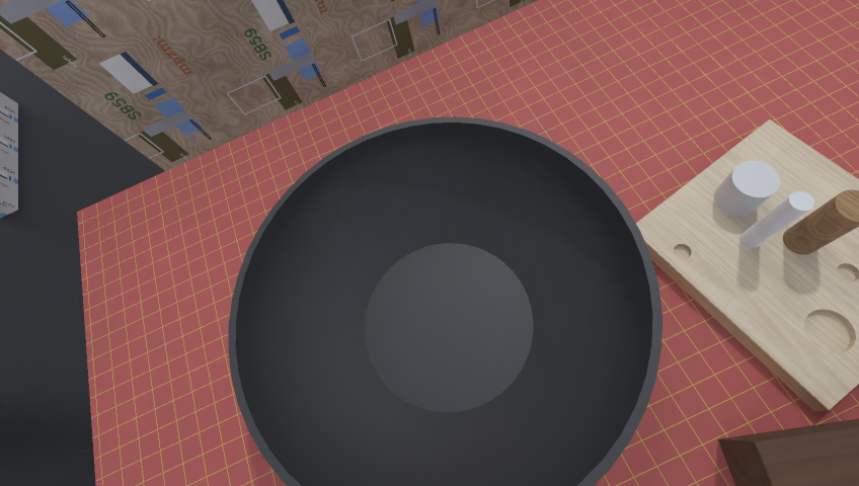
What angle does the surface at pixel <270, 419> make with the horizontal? roughly 73°
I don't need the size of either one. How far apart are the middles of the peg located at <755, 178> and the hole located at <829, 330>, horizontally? roughly 0.103 m
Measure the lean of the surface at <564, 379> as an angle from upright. roughly 47°
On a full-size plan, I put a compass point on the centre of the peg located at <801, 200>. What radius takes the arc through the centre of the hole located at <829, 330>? roughly 0.072 m
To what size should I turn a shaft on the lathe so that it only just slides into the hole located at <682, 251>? roughly 0.012 m
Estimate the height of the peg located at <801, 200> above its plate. roughly 0.060 m
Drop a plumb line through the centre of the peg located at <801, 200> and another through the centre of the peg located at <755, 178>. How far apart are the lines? roughly 0.034 m
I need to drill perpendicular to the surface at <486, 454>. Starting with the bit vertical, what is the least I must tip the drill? roughly 45°
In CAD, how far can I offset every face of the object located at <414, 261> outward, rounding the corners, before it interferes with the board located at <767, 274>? roughly 0.051 m
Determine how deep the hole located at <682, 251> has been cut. roughly 0.005 m
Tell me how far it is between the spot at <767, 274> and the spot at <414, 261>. roughly 0.251 m
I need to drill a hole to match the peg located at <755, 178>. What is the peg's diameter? roughly 0.029 m
